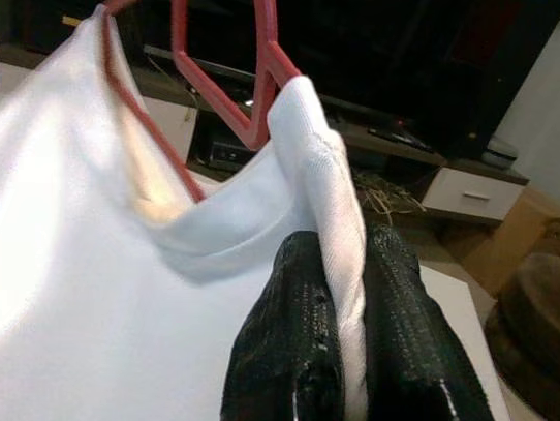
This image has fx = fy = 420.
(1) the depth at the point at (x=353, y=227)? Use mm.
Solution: 72 millimetres.
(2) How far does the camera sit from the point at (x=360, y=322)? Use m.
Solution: 0.065 metres.
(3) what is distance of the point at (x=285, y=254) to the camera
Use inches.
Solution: 2.8 inches.
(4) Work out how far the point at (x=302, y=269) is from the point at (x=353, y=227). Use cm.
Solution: 1.2 centimetres.
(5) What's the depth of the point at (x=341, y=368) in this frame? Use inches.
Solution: 2.3 inches.
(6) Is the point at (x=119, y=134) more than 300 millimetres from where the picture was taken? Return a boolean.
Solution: False
